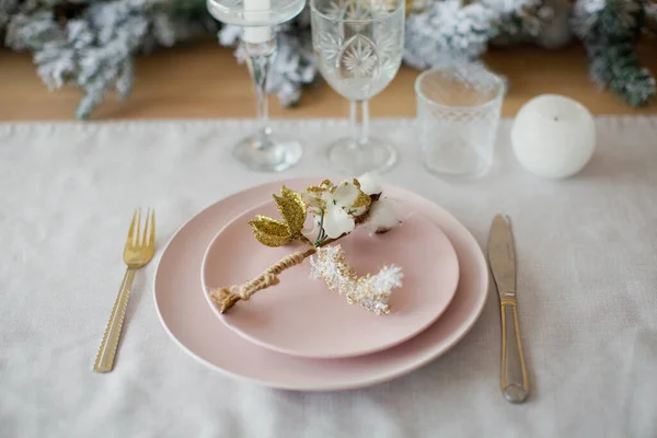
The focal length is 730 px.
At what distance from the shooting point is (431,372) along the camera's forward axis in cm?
71

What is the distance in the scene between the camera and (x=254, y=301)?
737 mm

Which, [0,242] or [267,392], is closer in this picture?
[267,392]

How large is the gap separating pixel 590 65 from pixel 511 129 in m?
0.27

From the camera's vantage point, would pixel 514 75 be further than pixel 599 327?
Yes

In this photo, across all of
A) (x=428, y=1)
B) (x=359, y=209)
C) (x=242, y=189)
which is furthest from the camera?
(x=428, y=1)

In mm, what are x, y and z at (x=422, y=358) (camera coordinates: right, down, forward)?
(87, 129, 674)

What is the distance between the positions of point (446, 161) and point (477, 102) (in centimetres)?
10

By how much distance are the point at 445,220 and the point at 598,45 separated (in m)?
0.54

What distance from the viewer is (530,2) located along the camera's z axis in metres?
1.14

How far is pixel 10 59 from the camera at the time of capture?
128cm

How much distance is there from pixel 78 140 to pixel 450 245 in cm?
59

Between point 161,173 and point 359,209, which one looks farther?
point 161,173

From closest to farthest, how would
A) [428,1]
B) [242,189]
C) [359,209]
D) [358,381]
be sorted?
[358,381] → [359,209] → [242,189] → [428,1]

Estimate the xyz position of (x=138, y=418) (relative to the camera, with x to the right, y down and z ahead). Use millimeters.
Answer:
(-177, 186, 679)

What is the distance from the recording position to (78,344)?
0.76 m

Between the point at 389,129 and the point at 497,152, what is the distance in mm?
166

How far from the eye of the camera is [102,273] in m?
0.85

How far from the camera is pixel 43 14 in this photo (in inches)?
46.9

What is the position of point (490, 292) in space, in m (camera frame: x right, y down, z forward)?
(0.18, 0.08, 0.79)

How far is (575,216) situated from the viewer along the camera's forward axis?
0.92 metres

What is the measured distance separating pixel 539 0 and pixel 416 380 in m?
0.73

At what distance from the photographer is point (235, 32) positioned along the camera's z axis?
1.17 metres
